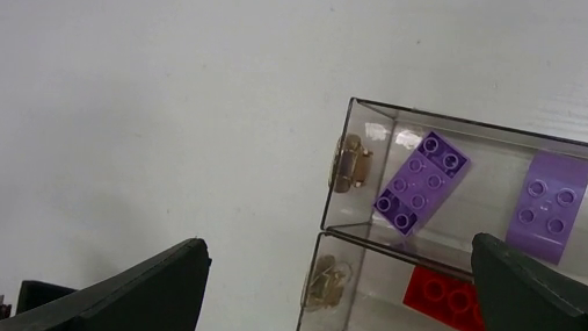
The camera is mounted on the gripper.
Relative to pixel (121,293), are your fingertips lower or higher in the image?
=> higher
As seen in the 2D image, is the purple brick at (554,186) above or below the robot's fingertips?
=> above
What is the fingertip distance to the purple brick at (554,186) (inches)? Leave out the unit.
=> 6.1
